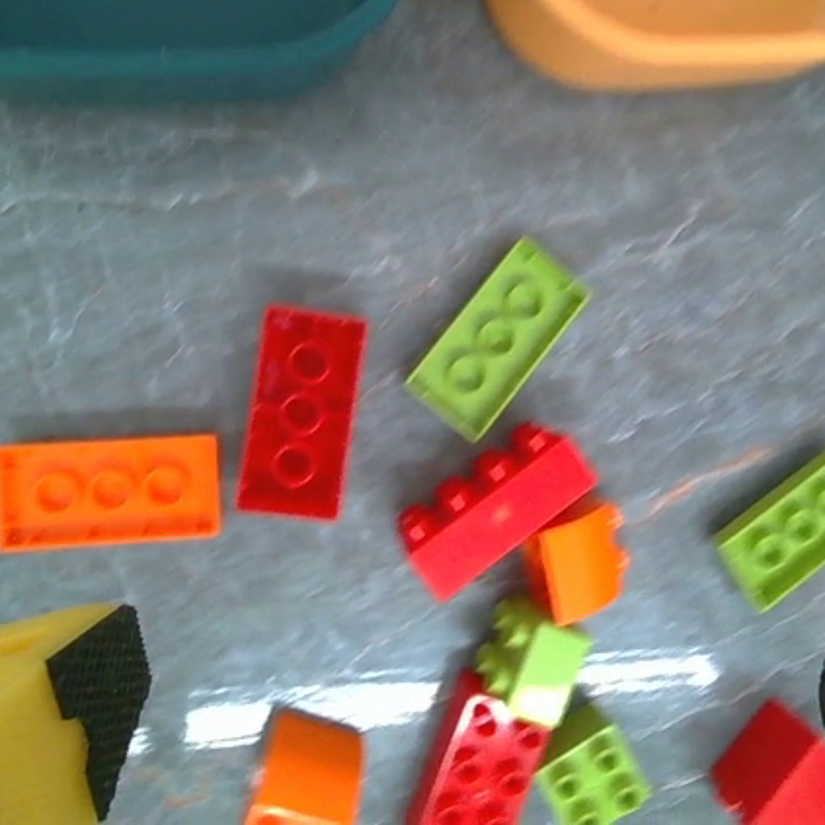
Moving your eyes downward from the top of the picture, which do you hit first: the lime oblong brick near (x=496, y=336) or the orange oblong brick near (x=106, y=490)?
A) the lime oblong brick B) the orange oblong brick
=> A
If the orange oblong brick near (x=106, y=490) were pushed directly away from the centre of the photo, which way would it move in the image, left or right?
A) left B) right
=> A
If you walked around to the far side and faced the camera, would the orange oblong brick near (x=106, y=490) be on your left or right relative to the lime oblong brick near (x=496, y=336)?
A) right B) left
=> A
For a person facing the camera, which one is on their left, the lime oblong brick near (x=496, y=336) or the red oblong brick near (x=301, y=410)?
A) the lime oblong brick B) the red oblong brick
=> A
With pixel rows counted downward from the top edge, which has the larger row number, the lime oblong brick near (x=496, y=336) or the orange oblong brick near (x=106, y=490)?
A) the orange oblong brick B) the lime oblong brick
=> A
